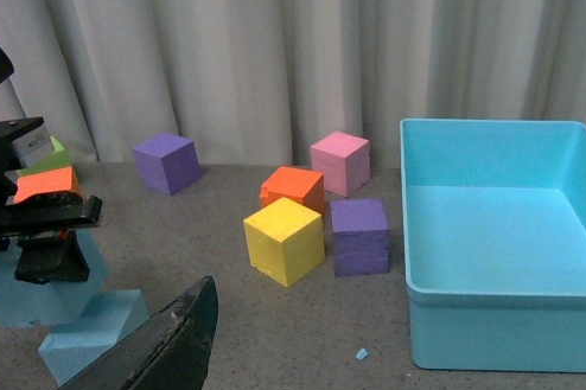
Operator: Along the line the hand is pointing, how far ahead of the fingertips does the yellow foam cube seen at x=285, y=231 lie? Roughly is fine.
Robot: 0.31 m
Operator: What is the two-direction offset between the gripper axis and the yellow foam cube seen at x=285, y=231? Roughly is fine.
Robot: 0.09 m to the left / 0.21 m down
